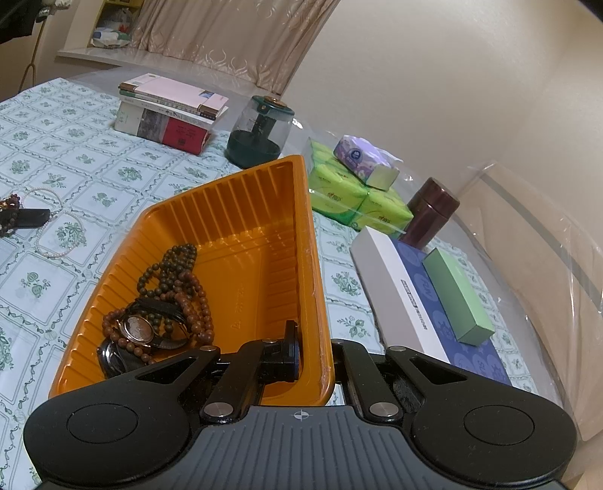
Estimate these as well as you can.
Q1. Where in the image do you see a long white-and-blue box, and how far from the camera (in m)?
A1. (399,293), 0.39 m

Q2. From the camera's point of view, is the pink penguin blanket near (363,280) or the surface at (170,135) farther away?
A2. no pink penguin blanket visible

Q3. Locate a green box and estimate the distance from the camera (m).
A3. (456,298), 0.42 m

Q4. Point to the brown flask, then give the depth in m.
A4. (429,211), 0.65 m

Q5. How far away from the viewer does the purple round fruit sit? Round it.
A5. no purple round fruit in this image

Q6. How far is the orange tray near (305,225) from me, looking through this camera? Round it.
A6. approx. 0.16 m

